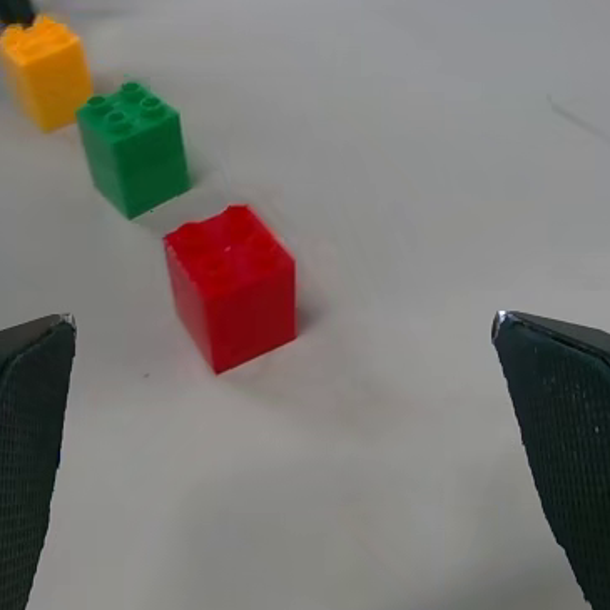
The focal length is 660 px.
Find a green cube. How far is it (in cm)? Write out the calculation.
Pixel: (132, 131)
Edges: (113, 94), (159, 203)
Span in pixels = √((159 − 113)² + (203 − 94)²) = 118 px
Physical span ≈ 4.5 cm
Depth = focal length × physical span ÷ span in pixels = 660 × 4.5 ÷ 118 = 25.2 cm
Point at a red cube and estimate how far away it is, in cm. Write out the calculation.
Pixel: (228, 264)
Edges: (206, 222), (264, 351)
Span in pixels = √((264 − 206)² + (351 − 222)²) = 141 px
Physical span ≈ 4.3 cm
Depth = focal length × physical span ÷ span in pixels = 660 × 4.3 ÷ 141 = 20.1 cm
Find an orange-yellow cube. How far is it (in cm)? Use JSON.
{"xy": [42, 55], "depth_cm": 28.5}
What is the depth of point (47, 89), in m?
0.294
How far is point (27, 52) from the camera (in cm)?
28.7
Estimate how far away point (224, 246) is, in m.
0.189
